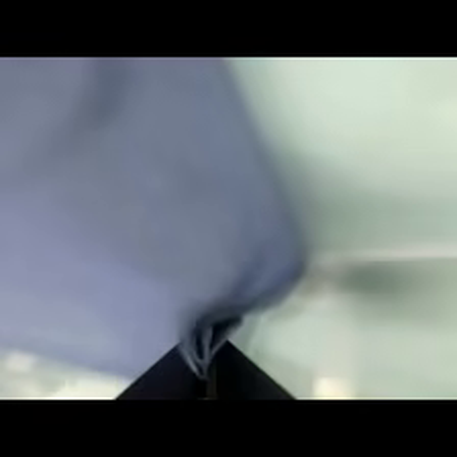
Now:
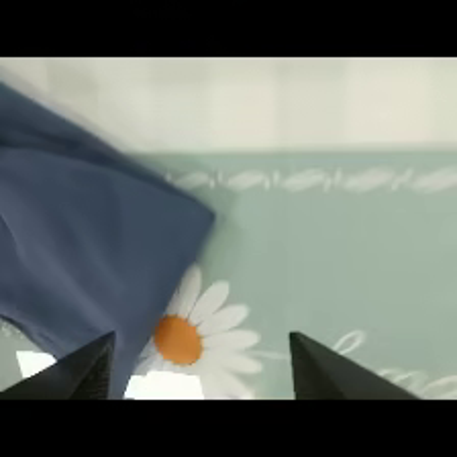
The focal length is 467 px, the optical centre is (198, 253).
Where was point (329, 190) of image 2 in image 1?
out of view
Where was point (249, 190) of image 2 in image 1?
out of view
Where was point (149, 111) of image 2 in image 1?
out of view
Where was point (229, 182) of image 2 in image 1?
out of view
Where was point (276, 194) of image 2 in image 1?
out of view
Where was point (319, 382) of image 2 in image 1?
on the gripper
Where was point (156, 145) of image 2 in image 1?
out of view
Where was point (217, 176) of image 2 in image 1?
out of view
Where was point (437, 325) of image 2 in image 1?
[249, 180]
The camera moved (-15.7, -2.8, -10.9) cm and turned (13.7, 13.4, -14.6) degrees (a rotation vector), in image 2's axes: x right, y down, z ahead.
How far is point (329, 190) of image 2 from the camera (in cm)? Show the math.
Match in image 1: out of view, so can't triangulate
Estimated depth ≈ 27.9 cm
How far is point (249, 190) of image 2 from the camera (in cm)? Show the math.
Match in image 1: out of view, so can't triangulate
Estimated depth ≈ 30.0 cm
